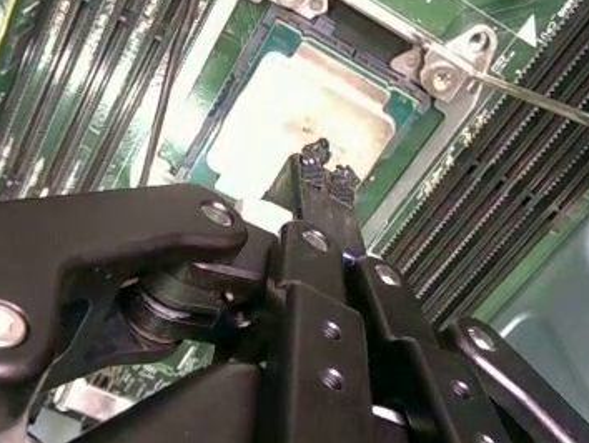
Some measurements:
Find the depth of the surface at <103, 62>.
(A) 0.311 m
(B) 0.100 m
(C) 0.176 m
(C) 0.176 m

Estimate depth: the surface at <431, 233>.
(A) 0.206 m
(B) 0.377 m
(A) 0.206 m

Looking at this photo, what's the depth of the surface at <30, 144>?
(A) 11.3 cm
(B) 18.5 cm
(B) 18.5 cm

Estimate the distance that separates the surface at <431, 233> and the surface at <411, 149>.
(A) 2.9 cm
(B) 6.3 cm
(A) 2.9 cm

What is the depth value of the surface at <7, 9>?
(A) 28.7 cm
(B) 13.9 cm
(B) 13.9 cm

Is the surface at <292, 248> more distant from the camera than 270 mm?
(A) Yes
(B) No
(B) No

